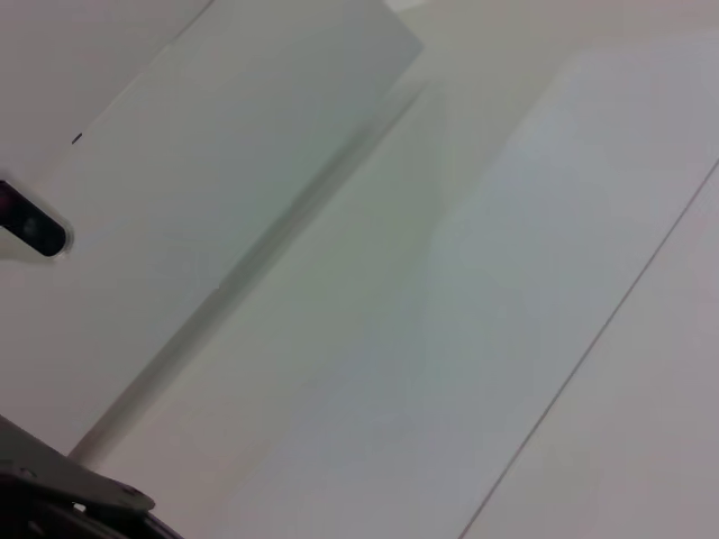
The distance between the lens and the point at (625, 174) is 838 mm.
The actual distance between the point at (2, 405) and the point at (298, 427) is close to 557 mm.
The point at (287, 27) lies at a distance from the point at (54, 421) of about 819 mm.
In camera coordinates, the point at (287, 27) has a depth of 1271 mm.
